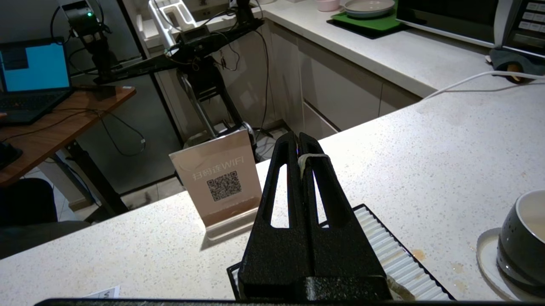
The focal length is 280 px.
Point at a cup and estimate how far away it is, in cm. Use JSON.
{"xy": [521, 241], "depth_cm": 28.3}
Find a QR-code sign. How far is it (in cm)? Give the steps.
Location: (224, 186)
Edge pixels: (210, 191), (239, 180)
Size in the image = √((239 − 210)² + (191 − 180)²) = 31 px
True size ≈ 4.4 cm
Depth = focal length × true size / size in the image = 280 × 4.4 / 31 = 39.7 cm
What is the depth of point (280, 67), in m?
1.623
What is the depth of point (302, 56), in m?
1.309
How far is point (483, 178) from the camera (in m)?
0.444
